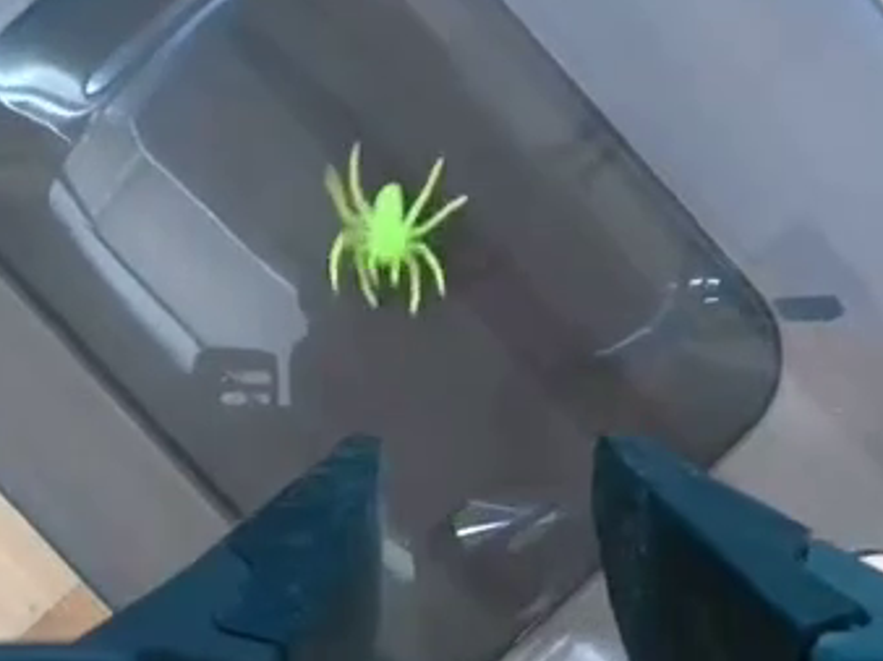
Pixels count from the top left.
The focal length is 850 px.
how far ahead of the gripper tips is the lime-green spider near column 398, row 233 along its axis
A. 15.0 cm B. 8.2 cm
B. 8.2 cm
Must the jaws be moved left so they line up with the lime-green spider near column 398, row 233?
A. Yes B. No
A. Yes
